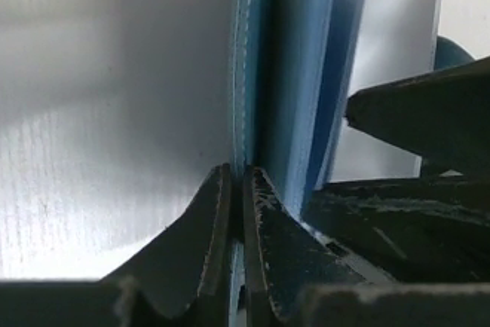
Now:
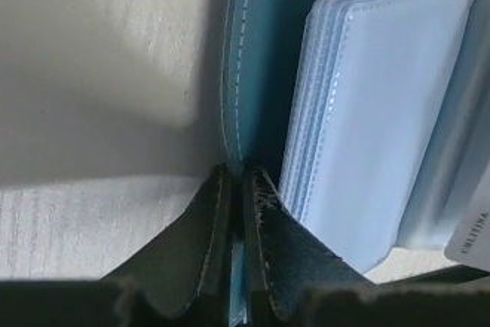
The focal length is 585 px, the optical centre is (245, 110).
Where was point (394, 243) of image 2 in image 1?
hidden
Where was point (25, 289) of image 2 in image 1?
on the gripper
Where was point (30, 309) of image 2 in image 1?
on the gripper
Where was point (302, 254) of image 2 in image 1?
on the gripper
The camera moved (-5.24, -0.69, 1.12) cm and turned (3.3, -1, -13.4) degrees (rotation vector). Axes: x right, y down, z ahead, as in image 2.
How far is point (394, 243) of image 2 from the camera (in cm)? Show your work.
In image 1: hidden, so can't triangulate
Estimated depth ≈ 19.5 cm
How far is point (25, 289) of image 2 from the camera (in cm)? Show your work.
In image 1: it moves with the camera, so can't triangulate
Estimated depth ≈ 3.3 cm
